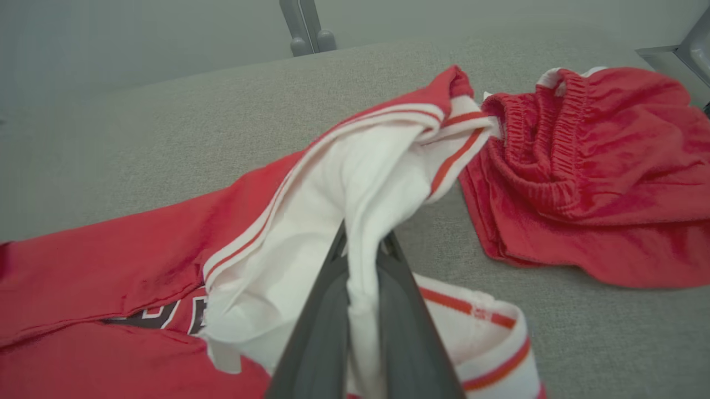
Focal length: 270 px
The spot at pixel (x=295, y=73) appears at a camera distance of 31.2cm.
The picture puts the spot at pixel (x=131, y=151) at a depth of 28.0cm.
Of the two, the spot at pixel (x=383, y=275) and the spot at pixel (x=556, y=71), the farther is the spot at pixel (x=556, y=71).
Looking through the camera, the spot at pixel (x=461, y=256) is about 18.0cm away.
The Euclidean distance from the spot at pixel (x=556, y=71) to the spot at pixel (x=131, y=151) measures 39.2cm.
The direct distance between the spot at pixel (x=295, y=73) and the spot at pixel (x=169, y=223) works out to 20.6cm.
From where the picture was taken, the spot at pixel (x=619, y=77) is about 18.3cm away.
